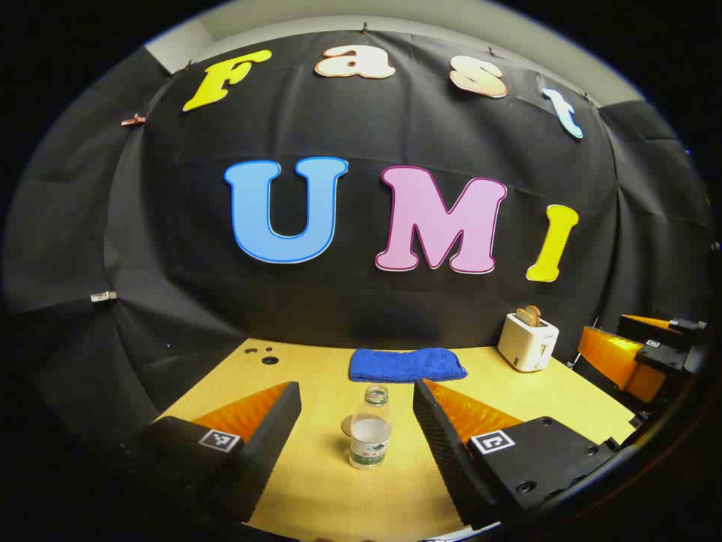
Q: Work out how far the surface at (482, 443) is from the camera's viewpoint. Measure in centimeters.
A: Somewhere near 6.1 centimeters.
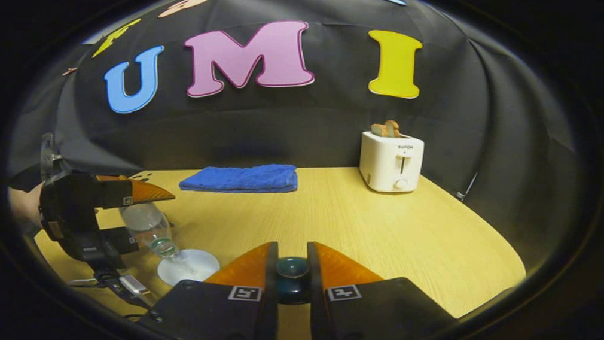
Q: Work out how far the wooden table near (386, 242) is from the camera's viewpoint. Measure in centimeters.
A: Somewhere near 24.3 centimeters.
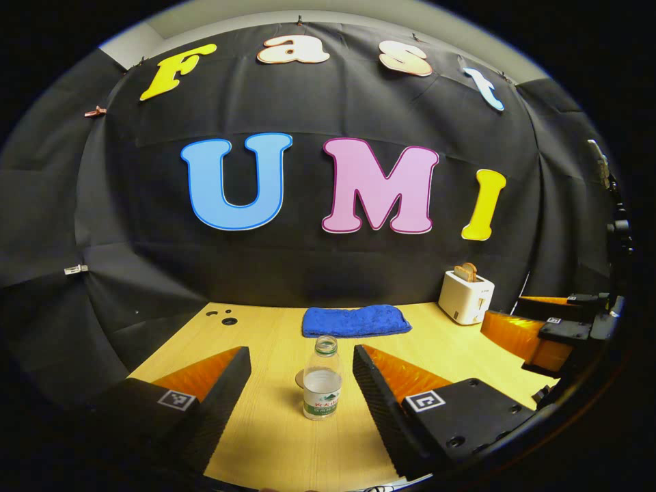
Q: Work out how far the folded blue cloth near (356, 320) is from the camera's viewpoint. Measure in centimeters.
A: Somewhere near 67.3 centimeters.
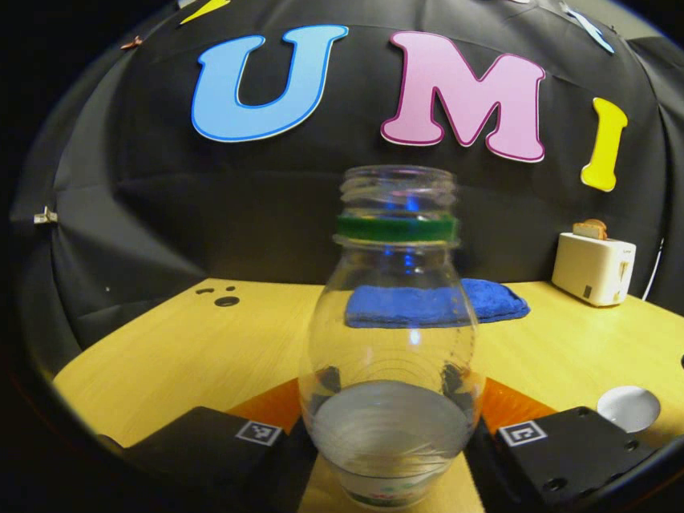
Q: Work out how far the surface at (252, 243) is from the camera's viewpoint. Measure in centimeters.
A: Somewhere near 52.5 centimeters.
